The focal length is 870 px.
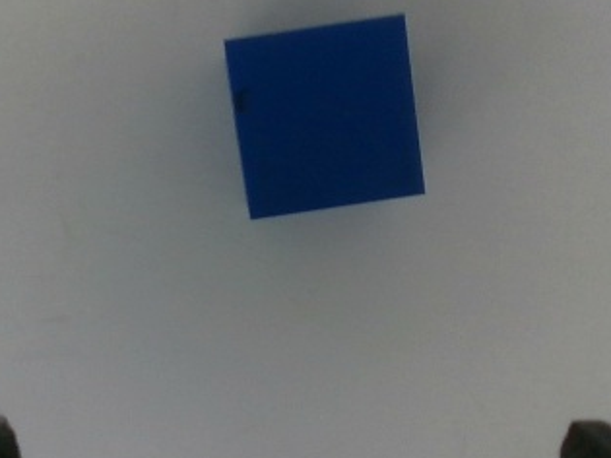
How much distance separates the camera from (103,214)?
28.5 centimetres

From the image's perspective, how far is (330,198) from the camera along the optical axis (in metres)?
0.24

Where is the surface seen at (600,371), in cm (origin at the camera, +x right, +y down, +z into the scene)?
(9.9, 4.8, 30.4)

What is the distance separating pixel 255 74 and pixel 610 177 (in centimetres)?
13.2

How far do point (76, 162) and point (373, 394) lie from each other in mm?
126

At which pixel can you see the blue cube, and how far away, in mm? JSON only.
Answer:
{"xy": [324, 113], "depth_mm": 236}

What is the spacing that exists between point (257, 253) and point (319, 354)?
0.04 metres

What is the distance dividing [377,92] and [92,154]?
0.330 ft

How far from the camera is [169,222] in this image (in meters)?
0.29

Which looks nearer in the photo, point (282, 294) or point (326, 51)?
point (326, 51)

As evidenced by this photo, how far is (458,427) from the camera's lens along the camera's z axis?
0.992 feet

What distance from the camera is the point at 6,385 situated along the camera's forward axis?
0.29 metres

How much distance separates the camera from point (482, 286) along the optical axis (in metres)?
0.30

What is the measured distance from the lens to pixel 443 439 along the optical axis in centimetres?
30.2

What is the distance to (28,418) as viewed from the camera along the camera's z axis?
289 mm

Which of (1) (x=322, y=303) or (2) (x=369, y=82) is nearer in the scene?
(2) (x=369, y=82)

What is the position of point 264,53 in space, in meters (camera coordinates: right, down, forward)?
(-0.011, -0.046, 0.233)

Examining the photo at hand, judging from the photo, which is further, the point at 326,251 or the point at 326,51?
the point at 326,251
